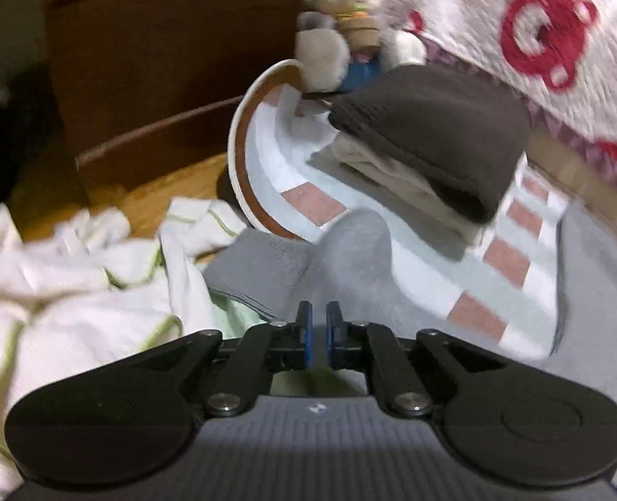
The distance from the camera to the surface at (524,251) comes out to 0.396 m.
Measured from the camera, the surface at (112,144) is 0.323 m away.
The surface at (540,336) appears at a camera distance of 0.305 m.
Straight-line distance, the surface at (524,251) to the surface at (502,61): 0.442 m.
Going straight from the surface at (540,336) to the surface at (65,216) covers 0.619 m.
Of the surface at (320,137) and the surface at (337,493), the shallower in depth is the surface at (337,493).
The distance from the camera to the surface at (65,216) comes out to 0.331 m.
